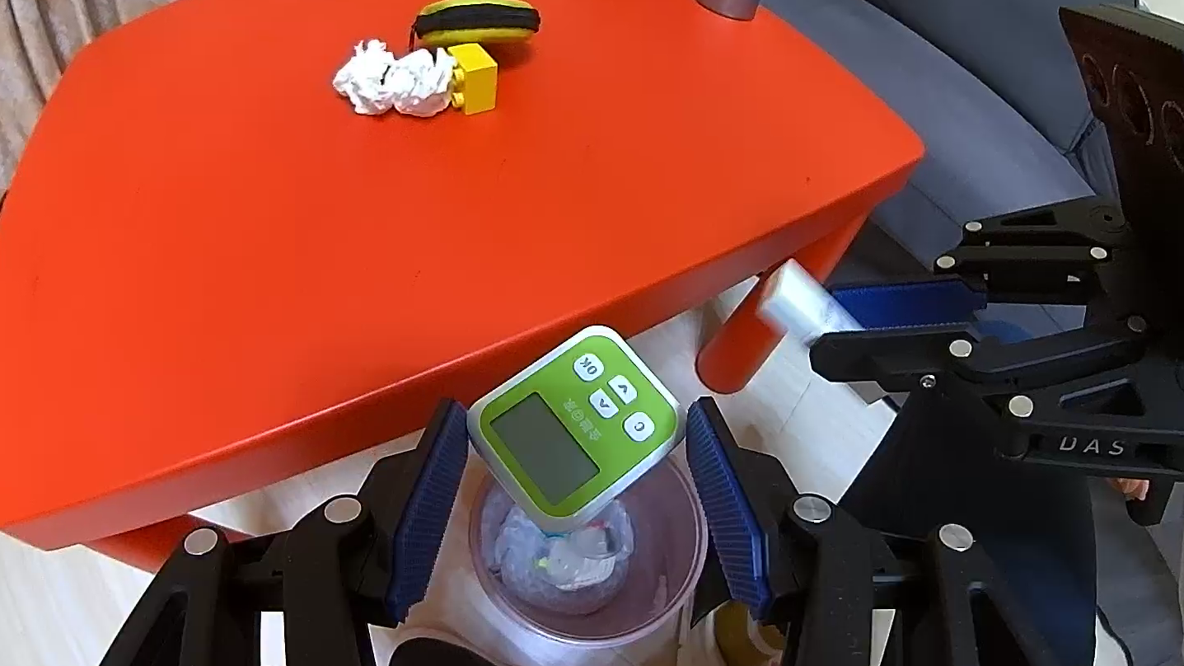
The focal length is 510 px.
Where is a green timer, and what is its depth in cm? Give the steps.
Pixel: (582, 422)
Endpoints: (528, 367), (625, 487)
Apparent size = sqrt((625 - 528)^2 + (487 - 367)^2) = 154 px
Actual size: about 3.9 cm
Depth = focal length * actual size / apparent size = 510 * 3.9 / 154 = 12.9 cm
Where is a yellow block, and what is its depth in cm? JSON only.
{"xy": [478, 72], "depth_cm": 26.1}
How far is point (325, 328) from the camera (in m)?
0.188
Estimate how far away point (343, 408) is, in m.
0.172
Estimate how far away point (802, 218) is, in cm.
27.9
